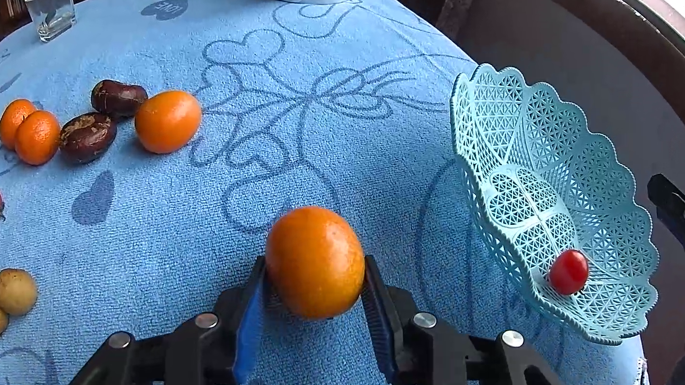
grip width for the orange at (314, 256) (inches) = 1.4
nearer of the orange at (314, 256) and the blue cloth = orange
the light blue lattice basket range from camera (inches) = 7.9
dist the orange at (314, 256) to the light blue lattice basket at (549, 185) (inches) = 9.0
